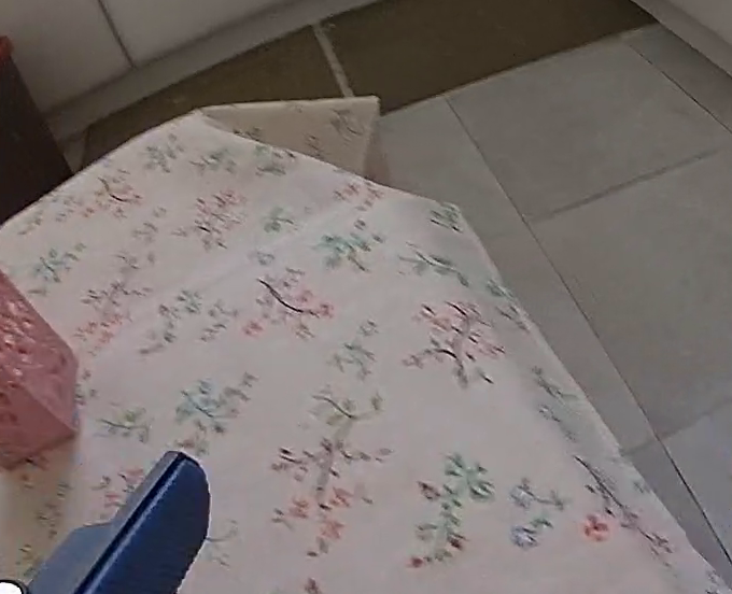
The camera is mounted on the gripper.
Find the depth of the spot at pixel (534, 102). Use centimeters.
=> Approximately 86.7 cm.
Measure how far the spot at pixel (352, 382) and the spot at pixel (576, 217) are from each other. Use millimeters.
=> Approximately 468 mm.
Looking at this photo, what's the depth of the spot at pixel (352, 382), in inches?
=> Approximately 13.2 in.
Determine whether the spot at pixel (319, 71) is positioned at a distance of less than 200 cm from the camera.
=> Yes.
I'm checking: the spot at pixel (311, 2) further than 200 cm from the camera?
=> No.
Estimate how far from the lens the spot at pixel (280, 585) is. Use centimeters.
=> Approximately 27.6 cm.
